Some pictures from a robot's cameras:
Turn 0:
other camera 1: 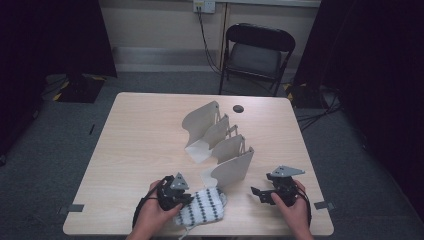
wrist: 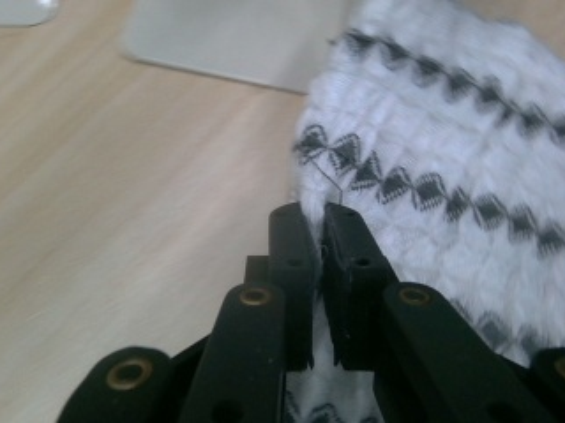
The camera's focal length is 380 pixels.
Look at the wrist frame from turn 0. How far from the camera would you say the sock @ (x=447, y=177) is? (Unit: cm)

12.2cm

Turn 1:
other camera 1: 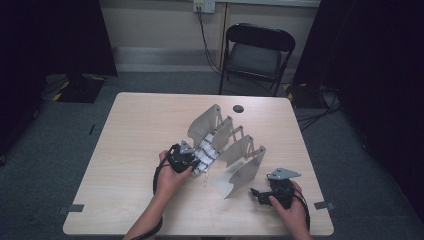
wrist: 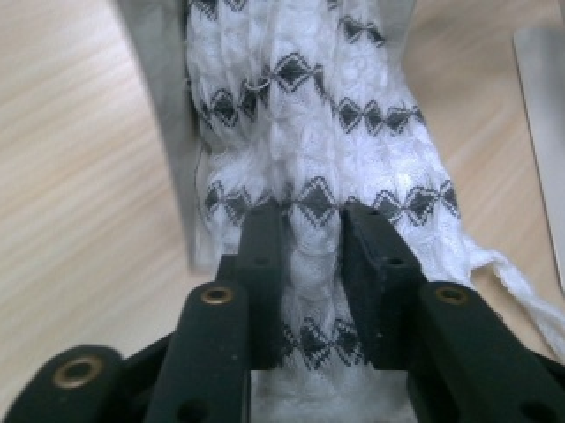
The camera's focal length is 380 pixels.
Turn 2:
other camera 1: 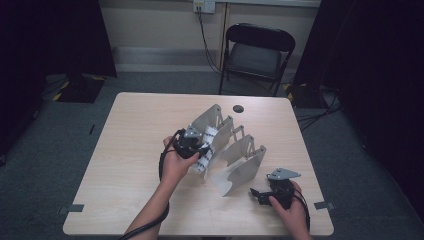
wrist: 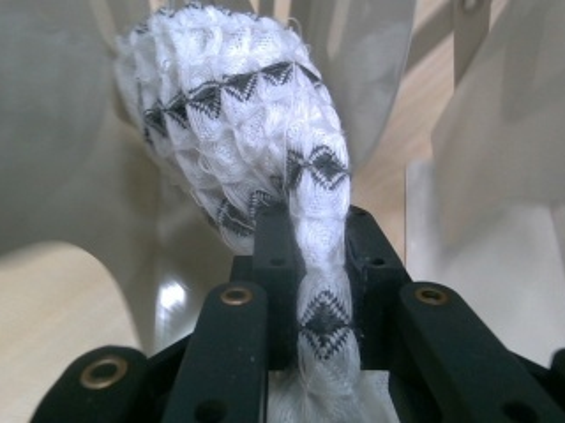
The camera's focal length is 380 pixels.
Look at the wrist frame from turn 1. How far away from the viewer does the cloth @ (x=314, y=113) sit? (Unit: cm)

9.6cm

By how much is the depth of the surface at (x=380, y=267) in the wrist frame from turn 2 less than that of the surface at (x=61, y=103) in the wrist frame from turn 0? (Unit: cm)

5.9cm

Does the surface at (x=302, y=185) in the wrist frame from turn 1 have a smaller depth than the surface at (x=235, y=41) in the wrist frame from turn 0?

Yep

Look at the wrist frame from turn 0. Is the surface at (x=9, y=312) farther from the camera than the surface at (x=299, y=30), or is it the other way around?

The surface at (x=299, y=30)

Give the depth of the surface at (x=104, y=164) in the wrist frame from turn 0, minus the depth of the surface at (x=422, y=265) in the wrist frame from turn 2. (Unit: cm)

-6.7cm

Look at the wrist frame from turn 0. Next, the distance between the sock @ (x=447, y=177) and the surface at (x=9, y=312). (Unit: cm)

14.0cm

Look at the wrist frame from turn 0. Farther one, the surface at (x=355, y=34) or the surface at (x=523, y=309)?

The surface at (x=355, y=34)

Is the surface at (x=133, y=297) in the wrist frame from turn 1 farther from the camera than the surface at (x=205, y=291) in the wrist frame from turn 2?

Nope

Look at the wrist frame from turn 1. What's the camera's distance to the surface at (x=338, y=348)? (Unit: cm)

8.8cm

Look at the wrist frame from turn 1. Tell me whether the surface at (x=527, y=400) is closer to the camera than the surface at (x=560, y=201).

Yep

